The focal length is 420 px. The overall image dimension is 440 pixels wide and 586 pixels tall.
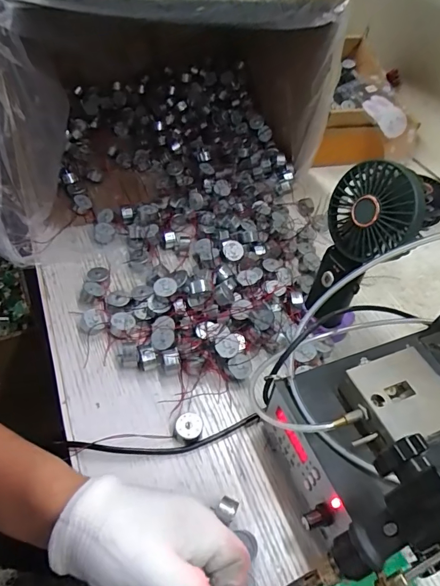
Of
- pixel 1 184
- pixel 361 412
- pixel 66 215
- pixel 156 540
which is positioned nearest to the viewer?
pixel 156 540

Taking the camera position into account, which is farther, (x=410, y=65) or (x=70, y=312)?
(x=410, y=65)

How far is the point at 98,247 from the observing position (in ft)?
1.63

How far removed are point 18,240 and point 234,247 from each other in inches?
9.41

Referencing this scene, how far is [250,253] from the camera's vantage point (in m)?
0.49

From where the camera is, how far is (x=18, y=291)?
0.60m

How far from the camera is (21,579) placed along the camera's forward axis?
1.487ft

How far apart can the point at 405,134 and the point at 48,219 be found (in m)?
0.54

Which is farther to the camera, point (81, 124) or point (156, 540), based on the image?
point (81, 124)

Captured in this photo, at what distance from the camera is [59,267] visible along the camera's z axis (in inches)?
18.62

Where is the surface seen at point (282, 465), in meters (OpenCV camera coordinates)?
(0.052, 0.144, 0.348)

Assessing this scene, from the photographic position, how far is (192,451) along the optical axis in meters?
0.35

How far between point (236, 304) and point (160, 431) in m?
0.15

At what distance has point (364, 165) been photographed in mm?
363

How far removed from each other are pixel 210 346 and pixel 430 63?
0.62 metres

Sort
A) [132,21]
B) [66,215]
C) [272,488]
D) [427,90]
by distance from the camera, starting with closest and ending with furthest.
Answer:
1. [272,488]
2. [132,21]
3. [66,215]
4. [427,90]

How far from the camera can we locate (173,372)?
0.39m

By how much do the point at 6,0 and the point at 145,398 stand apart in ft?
1.09

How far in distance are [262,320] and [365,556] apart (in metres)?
0.24

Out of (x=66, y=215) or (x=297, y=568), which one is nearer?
(x=297, y=568)

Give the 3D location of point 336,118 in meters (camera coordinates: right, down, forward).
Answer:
(0.175, -0.259, 0.611)

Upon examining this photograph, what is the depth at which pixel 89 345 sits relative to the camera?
1.357 ft

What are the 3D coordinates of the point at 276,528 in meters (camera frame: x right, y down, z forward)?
(0.043, 0.178, 0.315)
